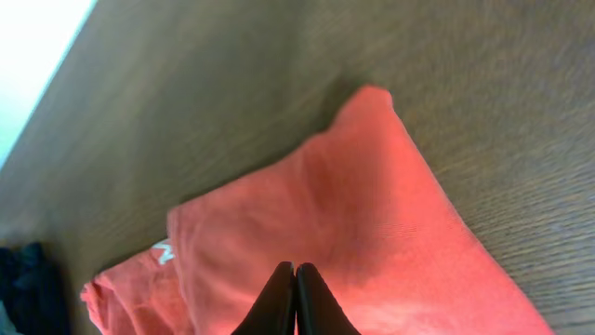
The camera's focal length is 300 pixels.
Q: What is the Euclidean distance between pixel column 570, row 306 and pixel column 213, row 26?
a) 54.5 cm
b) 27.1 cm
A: b)
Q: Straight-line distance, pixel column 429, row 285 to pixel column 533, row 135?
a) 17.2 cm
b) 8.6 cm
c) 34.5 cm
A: b)
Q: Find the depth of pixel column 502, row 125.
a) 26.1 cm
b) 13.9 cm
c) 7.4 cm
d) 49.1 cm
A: b)
